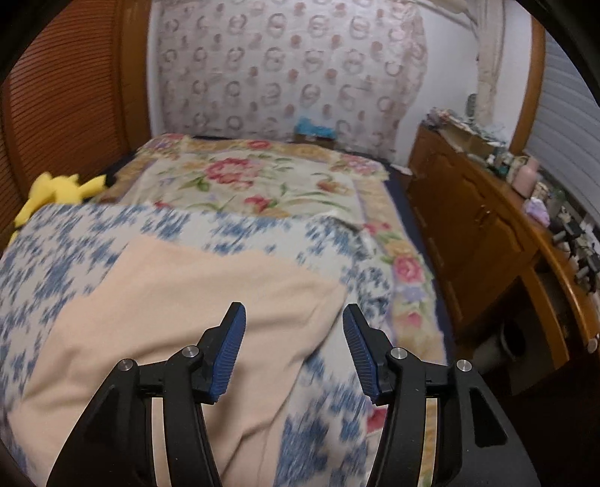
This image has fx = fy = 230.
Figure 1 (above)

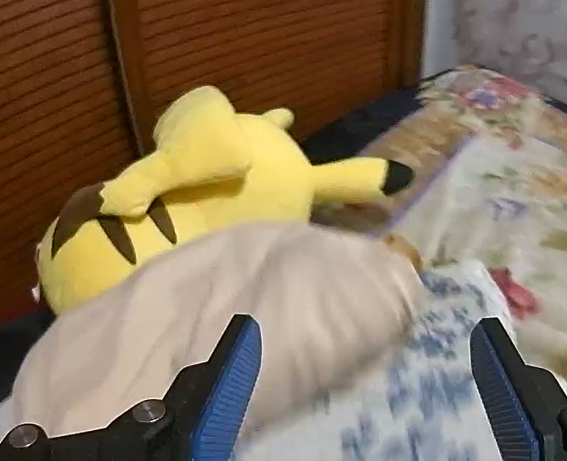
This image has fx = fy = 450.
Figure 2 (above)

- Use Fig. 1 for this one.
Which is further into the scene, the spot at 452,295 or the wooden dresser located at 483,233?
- The spot at 452,295.
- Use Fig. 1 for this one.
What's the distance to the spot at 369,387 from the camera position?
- Approx. 2.7 inches.
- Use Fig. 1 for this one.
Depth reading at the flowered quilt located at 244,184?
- Approx. 35.2 inches.
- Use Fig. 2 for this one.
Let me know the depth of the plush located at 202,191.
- Approx. 21.5 inches.
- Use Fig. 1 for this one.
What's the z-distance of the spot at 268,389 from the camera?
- Approx. 5.7 inches.
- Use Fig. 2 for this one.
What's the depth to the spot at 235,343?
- Approx. 4.2 inches.
